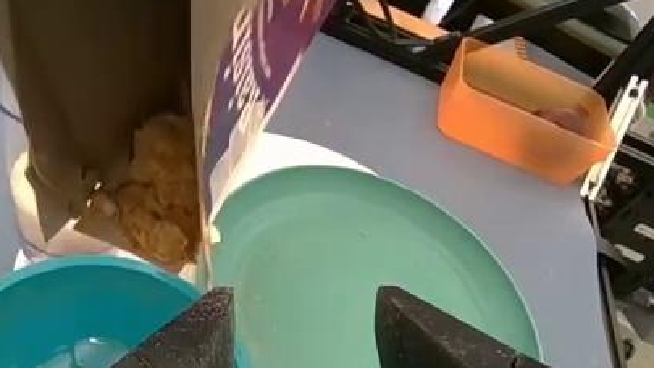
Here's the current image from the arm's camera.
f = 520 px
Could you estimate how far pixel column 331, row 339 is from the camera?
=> 0.382 m
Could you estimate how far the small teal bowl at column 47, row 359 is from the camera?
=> 0.276 m
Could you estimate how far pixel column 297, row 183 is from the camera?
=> 0.455 m
